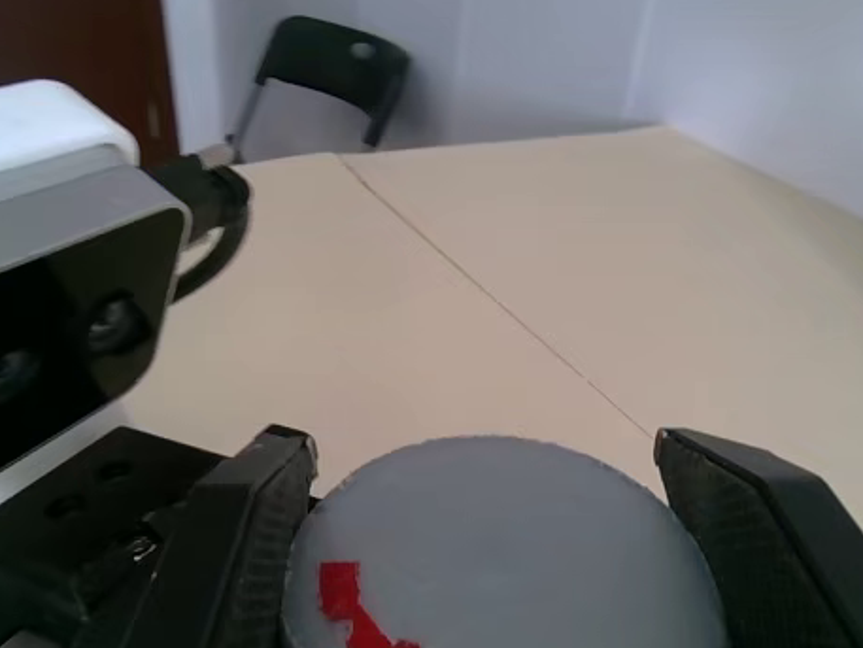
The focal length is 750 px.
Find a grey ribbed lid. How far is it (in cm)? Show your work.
Pixel: (556, 597)
Opposite edges: (286, 638), (724, 638)
Size in pixels = 724 − 286 = 438 px
Actual size ≈ 4.5 cm
Distance = focal length × actual size / size in pixels = 750 × 4.5 / 438 = 7.7 cm
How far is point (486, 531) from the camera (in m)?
0.088
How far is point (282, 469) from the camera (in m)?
0.089
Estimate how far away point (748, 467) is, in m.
0.082
